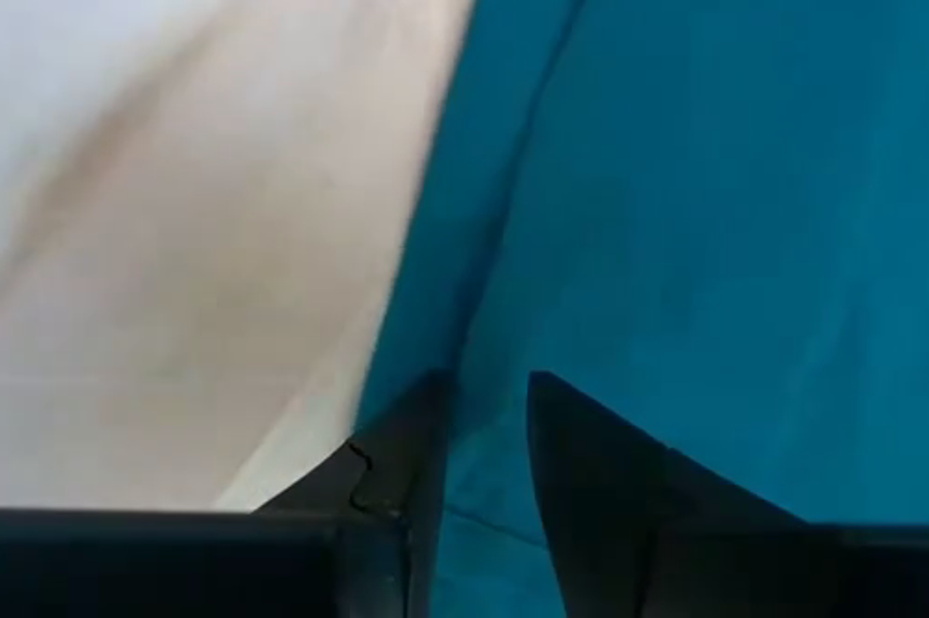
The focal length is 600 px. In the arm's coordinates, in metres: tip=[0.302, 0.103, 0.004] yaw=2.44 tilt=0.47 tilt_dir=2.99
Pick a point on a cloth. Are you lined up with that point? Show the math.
Cloth: at (757, 193)
Going straight down, the gripper lands at: (454, 379)
Error right in the image ≈ 0.084 m
Error up in the image ≈ 0.038 m
Image right, in the arm's axes = (cos(yaw), sin(yaw)) = (cos(2.44), sin(2.44)) = (-0.764, 0.645)
Image up, in the arm's axes = (-sin(yaw), cos(yaw)) = (-0.645, -0.764)
Move = error right × image right + error up × image up = 0.084 × (-0.764, 0.645) + 0.038 × (-0.645, -0.764) = (-0.089, 0.025) m
Target = tip + move = (0.302, 0.103) + (-0.089, 0.025) = (0.213, 0.128) m
Length of the move = √((-0.089)² + 0.025²) = 0.092 m
Lined up (within 0.02 m)? 0.092 ≥ 0.02, so no
